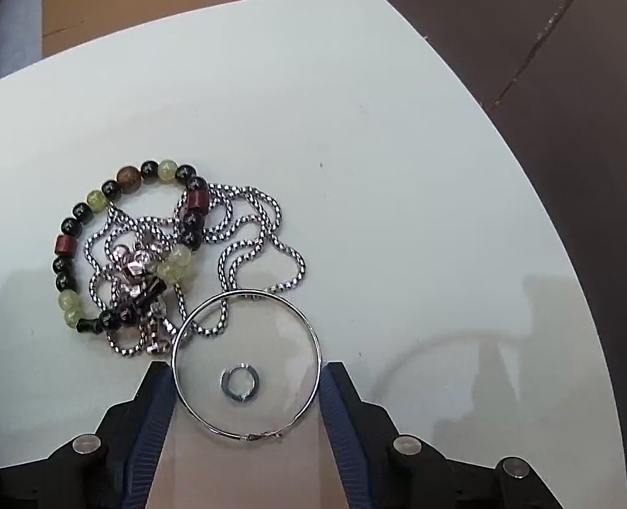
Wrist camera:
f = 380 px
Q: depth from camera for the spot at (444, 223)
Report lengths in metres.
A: The depth is 0.157 m.
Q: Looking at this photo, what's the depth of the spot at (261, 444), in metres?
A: Depth: 0.115 m.
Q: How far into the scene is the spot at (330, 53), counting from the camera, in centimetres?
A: It's about 18.1 cm away.
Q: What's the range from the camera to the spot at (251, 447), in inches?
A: Depth: 4.5 in.
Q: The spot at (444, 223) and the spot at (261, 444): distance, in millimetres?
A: I'd say 113 mm.
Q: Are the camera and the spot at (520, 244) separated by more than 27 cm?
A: no
